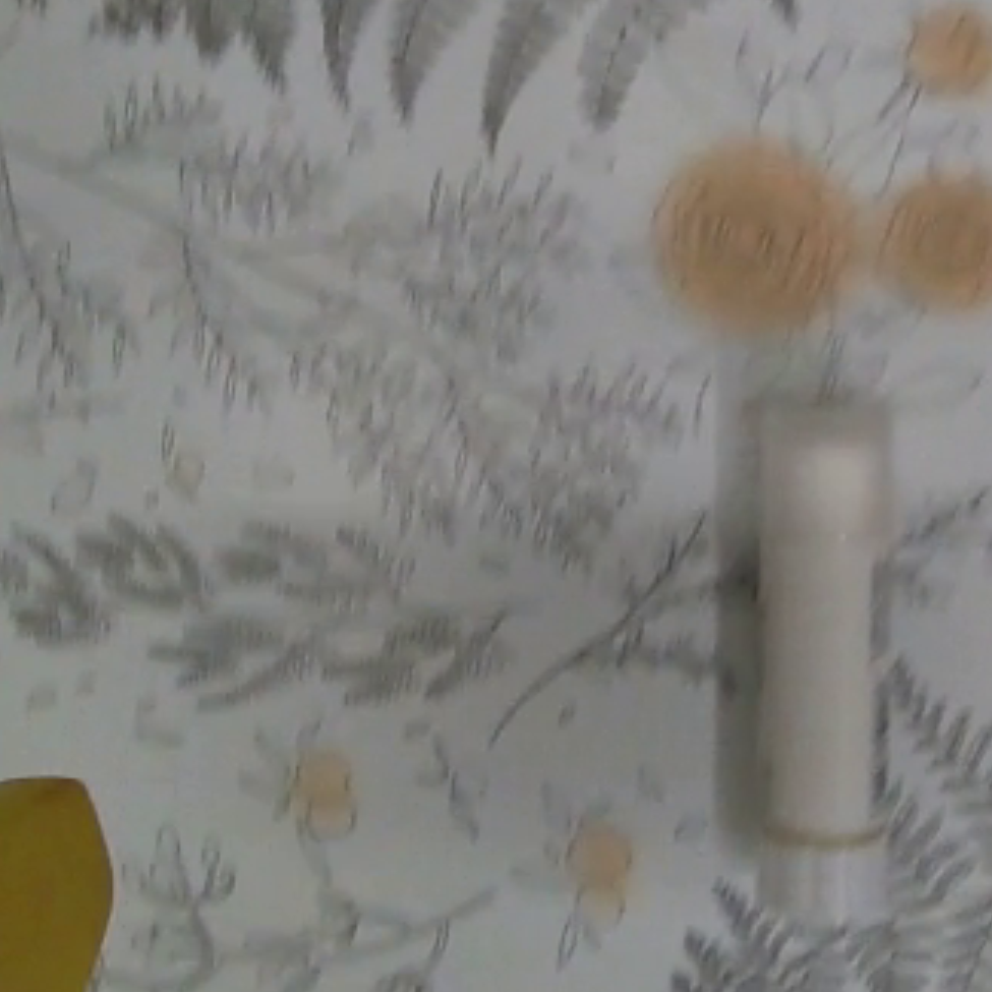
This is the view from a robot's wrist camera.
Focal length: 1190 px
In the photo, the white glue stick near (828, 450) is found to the right of the gripper.
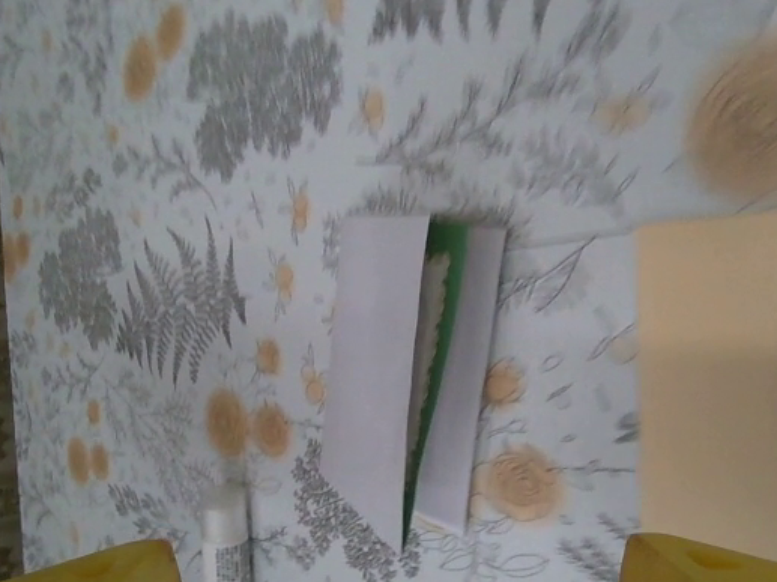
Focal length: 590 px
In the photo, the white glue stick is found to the left of the gripper.
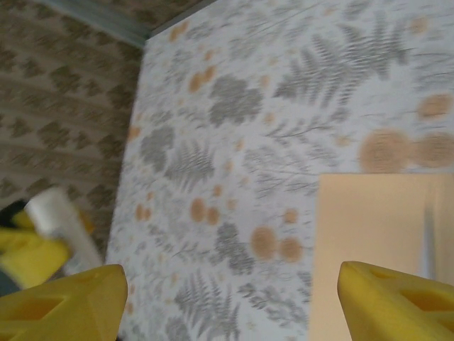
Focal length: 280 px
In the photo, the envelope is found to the right of the gripper.
